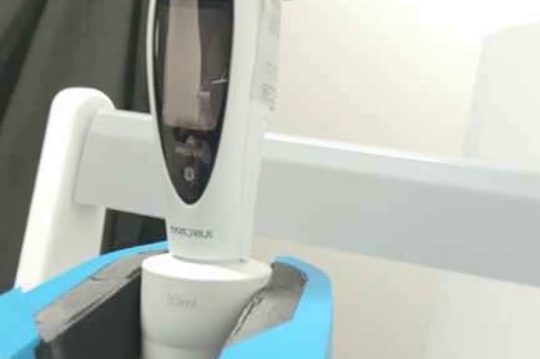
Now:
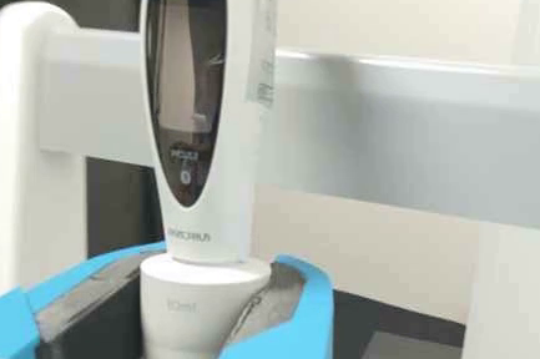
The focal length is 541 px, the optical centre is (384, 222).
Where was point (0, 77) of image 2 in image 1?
[49, 144]
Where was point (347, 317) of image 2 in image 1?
out of view
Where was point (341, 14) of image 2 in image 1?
[315, 110]
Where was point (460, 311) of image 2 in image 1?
out of view
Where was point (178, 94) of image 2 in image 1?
moved
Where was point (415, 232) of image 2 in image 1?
[375, 313]
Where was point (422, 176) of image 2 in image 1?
[386, 234]
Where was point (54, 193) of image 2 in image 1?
[78, 240]
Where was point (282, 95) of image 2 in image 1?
[283, 169]
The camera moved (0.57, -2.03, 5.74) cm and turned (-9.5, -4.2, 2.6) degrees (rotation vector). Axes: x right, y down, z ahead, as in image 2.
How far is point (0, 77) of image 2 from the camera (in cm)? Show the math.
In image 1: (49, 144)
Lens distortion: too large to triangulate
Depth ≈ 23.2 cm
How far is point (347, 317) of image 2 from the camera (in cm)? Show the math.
In image 1: out of view, so can't triangulate
Depth ≈ 111.0 cm
